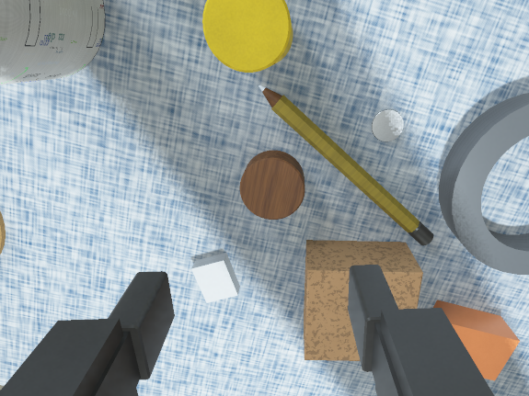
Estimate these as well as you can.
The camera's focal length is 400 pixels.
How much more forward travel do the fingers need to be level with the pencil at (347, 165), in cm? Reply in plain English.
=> About 12.3 centimetres, forward only.
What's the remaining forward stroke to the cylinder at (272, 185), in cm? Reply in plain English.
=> 11.3 centimetres more.
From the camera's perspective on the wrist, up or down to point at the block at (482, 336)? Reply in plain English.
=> Needs to go down.
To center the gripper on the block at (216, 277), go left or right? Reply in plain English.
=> The block at (216, 277)? left.
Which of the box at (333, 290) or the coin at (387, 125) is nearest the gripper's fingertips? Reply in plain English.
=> closer: the box
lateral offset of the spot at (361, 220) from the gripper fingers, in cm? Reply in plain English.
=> 5.9 centimetres to the right or so.
